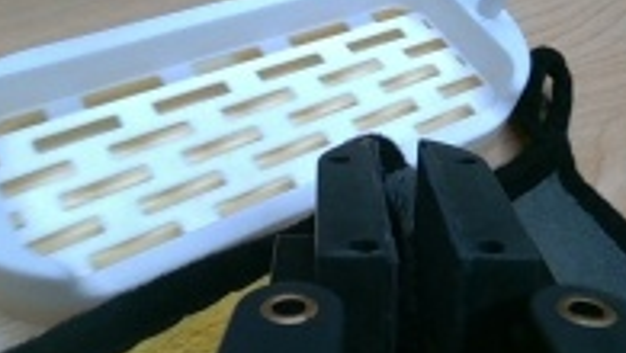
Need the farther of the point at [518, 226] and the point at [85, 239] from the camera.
the point at [85, 239]

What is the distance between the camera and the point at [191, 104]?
18.8 centimetres

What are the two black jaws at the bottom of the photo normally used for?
Gripping and holding objects

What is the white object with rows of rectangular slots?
A slotted plastic tray

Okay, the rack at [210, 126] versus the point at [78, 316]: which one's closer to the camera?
the point at [78, 316]

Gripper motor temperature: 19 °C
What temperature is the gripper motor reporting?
19 °C

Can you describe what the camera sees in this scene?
A white plastic tray with rows of rectangular slots sits on a light wood-look surface. Beside and partly beneath it is a fabric item with black edging, a loop, and yellow and grey areas. The black jaws of a gripper reach in from the bottom of the view.

